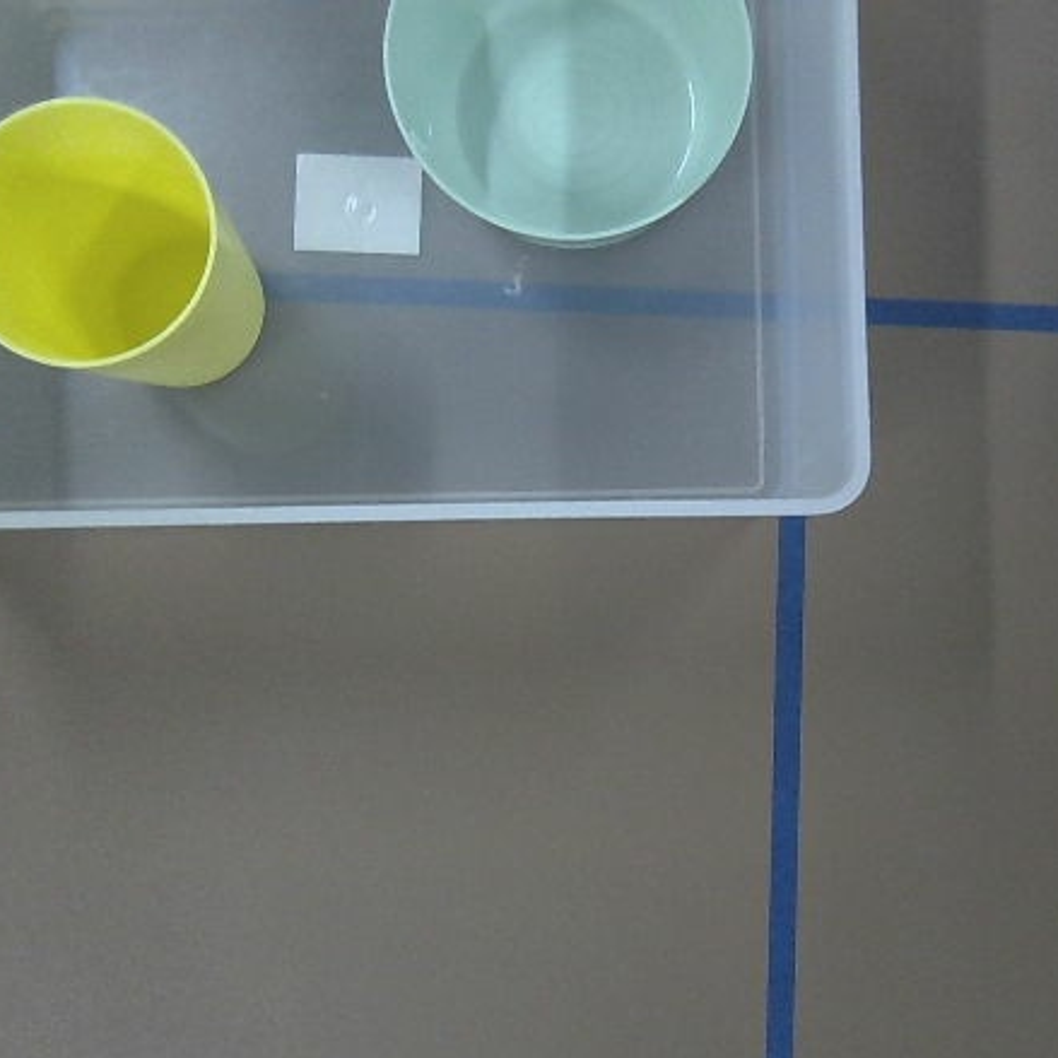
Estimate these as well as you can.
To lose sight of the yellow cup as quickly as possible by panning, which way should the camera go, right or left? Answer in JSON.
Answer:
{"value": "right"}
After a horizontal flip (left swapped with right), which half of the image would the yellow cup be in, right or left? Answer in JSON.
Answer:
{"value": "right"}
